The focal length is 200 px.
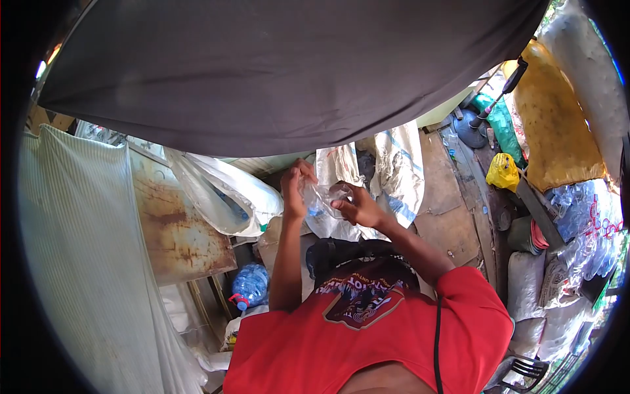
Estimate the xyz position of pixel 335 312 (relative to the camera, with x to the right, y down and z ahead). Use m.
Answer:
(0.012, 0.221, 0.295)

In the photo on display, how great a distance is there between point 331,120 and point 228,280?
124.9 centimetres

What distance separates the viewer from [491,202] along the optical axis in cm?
131.8

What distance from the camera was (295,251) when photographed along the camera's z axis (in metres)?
0.40

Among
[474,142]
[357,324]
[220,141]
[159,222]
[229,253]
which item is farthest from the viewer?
[474,142]

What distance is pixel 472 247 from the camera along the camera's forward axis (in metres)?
1.26

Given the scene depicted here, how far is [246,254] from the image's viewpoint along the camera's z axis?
195.1 centimetres

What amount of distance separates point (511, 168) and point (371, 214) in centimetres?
173.7

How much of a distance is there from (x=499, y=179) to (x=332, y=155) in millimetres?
1497

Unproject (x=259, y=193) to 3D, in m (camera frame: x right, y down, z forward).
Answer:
(-0.369, 0.054, 1.039)

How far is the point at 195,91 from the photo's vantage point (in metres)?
0.41

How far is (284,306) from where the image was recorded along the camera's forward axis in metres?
0.38

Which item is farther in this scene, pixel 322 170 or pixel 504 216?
pixel 504 216

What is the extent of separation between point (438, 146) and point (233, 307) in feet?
6.41

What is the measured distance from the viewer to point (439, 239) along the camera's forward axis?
4.319 feet

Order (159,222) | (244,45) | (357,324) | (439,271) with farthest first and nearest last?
(159,222) → (244,45) → (439,271) → (357,324)

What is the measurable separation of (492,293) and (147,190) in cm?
124.6

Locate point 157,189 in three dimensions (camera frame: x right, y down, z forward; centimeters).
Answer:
(-86.2, 3.1, 74.7)

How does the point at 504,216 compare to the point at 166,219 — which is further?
the point at 504,216

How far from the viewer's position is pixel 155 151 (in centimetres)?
77.5

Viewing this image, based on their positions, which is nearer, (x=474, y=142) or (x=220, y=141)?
(x=220, y=141)

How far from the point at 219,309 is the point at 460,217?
1.91 m

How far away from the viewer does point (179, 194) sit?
930 mm
